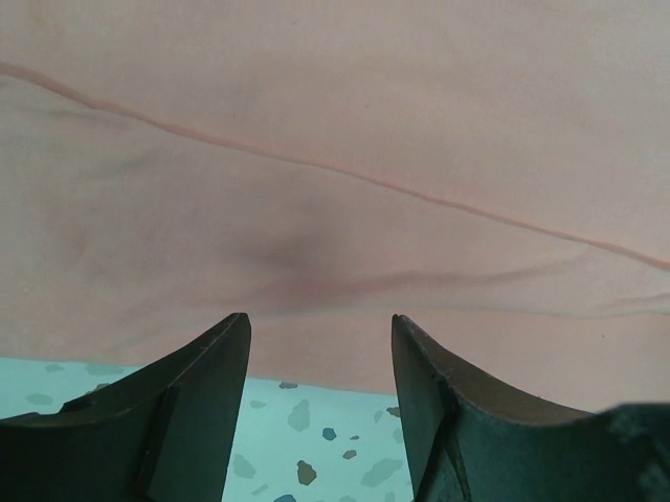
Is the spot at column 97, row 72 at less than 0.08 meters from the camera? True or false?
False.

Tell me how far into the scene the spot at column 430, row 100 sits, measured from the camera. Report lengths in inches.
~7.2 inches.

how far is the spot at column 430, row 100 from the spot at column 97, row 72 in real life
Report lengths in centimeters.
~14.0 centimeters.

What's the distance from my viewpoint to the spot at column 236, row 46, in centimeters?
~16.6 centimeters.

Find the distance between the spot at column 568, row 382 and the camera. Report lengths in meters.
~0.247 meters.

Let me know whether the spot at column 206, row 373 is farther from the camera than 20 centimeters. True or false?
False.

